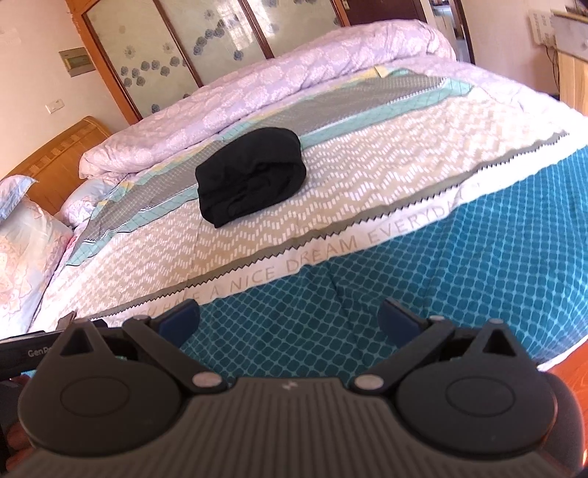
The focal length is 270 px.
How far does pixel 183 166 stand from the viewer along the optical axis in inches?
30.96

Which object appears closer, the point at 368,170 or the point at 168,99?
the point at 368,170

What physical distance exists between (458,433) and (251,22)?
2435 mm

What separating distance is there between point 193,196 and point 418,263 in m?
0.513

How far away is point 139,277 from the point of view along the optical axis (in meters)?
0.451

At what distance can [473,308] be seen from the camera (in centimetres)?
18.8

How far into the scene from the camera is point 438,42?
2.598 ft

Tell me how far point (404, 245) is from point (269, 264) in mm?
161

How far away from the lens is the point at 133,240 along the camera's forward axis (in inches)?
23.00

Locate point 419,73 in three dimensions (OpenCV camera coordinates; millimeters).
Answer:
(401, -493, 653)

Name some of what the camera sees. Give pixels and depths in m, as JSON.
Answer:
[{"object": "rolled lilac duvet", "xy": [257, 88], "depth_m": 0.995}, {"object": "bedspread", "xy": [459, 257], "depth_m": 0.232}]

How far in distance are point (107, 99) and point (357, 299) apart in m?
2.620

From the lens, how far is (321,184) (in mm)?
431

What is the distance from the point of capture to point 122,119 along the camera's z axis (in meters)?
1.998

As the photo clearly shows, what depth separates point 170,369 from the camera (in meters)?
0.059

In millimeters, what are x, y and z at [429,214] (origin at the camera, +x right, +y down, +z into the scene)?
(168, -26, 292)

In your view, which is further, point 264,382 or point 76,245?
point 76,245
